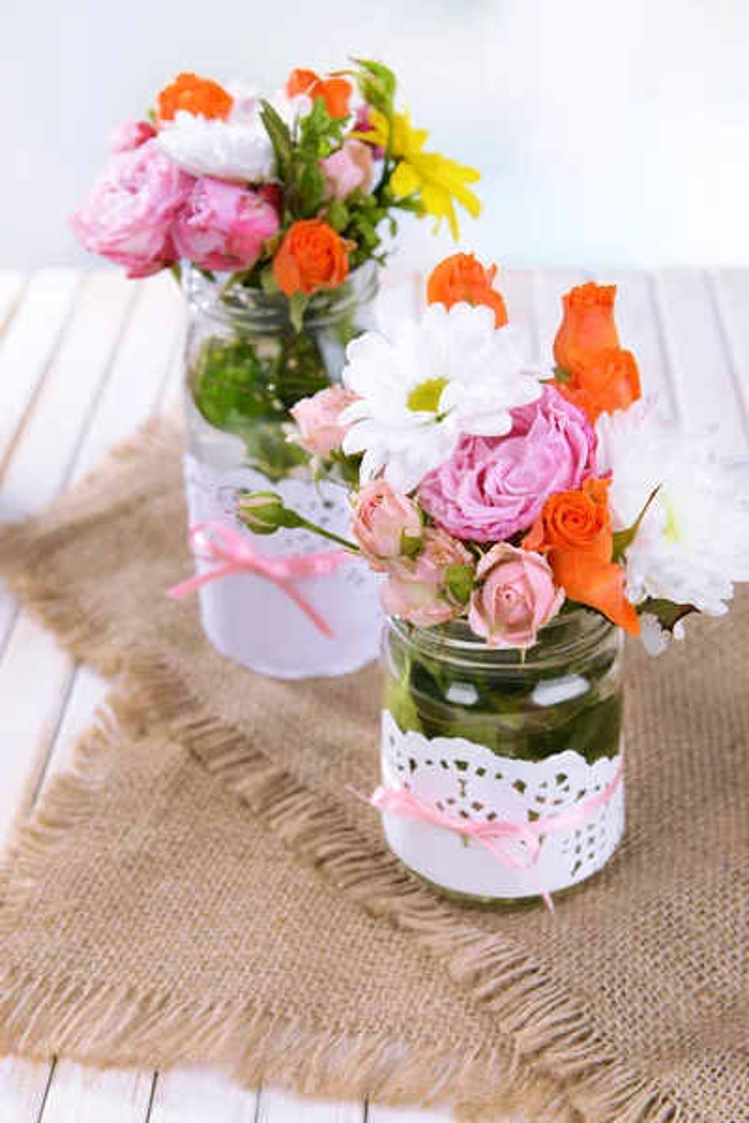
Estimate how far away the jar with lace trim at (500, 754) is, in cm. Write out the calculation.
Endpoints: (465, 624), (467, 898)
True size ≈ 8.3 cm
Size in the image = √((467 − 465)² + (898 − 624)²) = 274 px
Focal length ≈ 2710 px
Distance = focal length × true size ÷ size in the image = 2710 × 8.3 ÷ 274 = 82.1 cm
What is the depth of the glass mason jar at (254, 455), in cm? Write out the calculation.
Endpoints: (279, 297), (285, 679)
True size ≈ 13.3 cm
Size in the image = √((285 − 279)² + (679 − 297)²) = 382 px
Distance = focal length × true size ÷ size in the image = 2710 × 13.3 ÷ 382 = 94.4 cm
